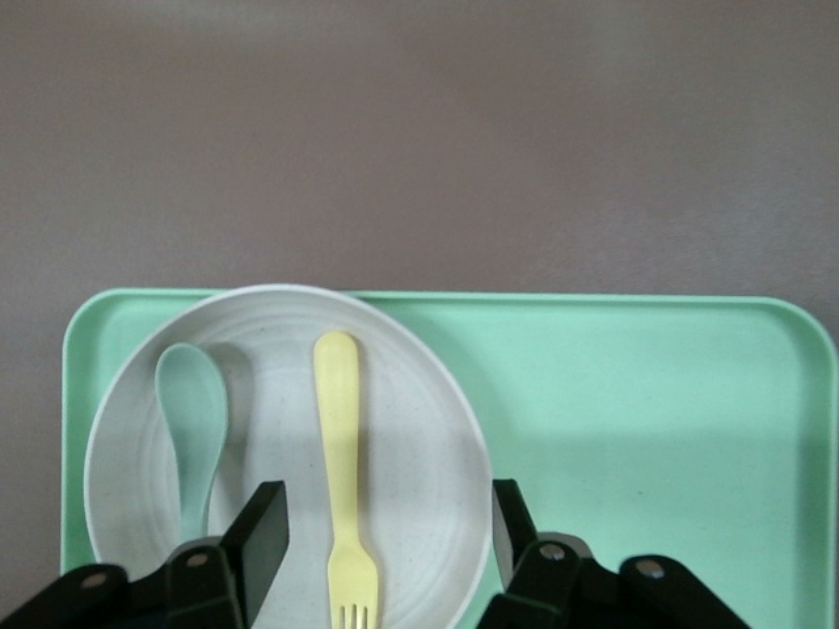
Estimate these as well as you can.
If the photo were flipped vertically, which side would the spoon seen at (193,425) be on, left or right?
left
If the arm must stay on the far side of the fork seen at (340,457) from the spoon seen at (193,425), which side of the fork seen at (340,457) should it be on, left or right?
right
